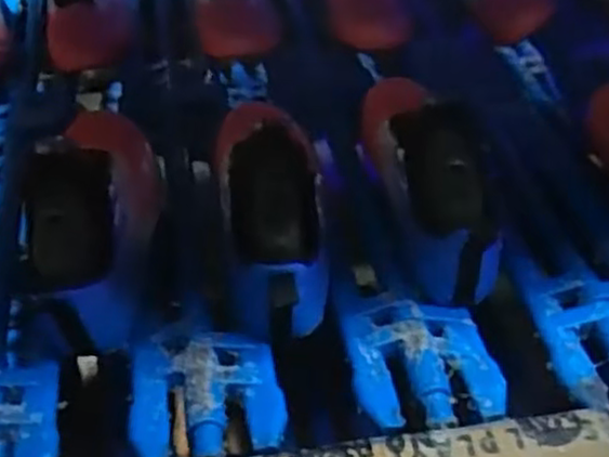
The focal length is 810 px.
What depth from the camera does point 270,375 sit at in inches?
20.45

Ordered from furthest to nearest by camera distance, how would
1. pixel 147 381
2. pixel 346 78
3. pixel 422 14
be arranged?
pixel 422 14 → pixel 346 78 → pixel 147 381

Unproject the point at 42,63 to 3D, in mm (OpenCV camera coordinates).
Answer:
(-265, -167, 806)

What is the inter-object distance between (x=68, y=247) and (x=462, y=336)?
267mm

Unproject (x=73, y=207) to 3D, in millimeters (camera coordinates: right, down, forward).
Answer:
(-151, -14, 520)

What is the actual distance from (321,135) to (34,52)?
0.32 meters

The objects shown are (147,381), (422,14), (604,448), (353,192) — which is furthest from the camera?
(422,14)

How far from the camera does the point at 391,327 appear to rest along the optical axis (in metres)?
0.54

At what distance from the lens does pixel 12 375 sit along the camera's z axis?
527mm

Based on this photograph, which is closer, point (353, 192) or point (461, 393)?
point (461, 393)

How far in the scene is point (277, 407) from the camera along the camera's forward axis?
49.8 centimetres

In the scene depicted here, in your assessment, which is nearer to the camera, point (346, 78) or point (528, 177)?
point (528, 177)

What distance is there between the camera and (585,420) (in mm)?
443

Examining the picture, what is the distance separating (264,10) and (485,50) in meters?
0.23

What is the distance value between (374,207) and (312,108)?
15.4cm

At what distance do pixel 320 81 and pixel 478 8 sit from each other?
23.1 centimetres

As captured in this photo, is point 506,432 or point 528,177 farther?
point 528,177

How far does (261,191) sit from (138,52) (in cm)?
36.2

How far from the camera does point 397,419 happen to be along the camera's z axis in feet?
1.61

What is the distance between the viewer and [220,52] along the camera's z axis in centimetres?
77.1

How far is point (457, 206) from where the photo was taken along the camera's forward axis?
543 mm

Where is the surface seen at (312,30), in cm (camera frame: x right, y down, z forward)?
(0.8, -19.9, 81.4)

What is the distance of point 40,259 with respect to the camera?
1.614 ft
